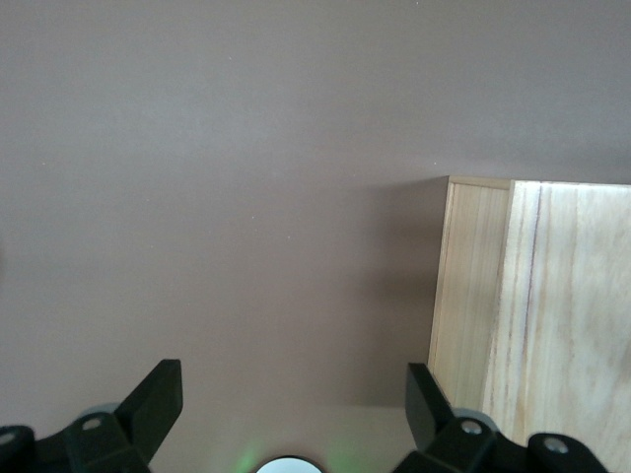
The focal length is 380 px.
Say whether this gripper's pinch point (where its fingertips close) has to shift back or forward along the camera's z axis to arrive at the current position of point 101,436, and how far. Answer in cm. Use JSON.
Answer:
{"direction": "back", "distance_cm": 6.1}

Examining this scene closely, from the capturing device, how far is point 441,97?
58.7 cm

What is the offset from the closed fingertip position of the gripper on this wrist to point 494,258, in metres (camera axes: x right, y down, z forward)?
(0.213, -0.042, 0.274)

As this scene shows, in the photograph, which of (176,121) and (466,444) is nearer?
(466,444)

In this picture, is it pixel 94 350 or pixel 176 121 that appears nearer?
pixel 176 121

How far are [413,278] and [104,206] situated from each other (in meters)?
0.525

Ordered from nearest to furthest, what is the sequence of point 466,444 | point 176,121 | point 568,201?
point 466,444 < point 568,201 < point 176,121

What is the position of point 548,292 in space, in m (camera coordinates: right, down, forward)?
(0.254, 0.057, 0.419)

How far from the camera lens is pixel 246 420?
2.264 ft

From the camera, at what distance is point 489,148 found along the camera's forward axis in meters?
0.600

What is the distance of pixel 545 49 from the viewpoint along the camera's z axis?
57.4cm

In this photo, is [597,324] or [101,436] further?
[597,324]

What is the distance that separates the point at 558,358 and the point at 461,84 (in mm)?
408

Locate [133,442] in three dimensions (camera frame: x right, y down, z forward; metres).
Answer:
(-0.058, 0.064, 0.119)

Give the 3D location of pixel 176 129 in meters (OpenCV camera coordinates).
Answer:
(-0.223, -0.176, 0.600)

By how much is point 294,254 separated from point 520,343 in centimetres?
35.0

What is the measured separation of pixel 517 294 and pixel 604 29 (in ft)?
1.490

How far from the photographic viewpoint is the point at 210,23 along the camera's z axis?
0.571m

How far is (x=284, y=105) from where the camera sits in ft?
1.943

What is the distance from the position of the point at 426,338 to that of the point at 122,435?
61.3cm

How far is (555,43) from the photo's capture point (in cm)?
57.2

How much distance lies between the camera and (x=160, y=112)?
596 mm

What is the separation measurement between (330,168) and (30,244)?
0.519 meters

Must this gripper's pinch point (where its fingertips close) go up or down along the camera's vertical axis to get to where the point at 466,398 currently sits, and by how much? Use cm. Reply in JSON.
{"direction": "down", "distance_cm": 14.5}

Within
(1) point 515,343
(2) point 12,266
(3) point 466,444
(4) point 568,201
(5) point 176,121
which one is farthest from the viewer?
(2) point 12,266

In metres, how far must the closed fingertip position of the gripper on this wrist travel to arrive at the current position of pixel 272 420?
0.592

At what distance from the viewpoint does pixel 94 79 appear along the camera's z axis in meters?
0.587
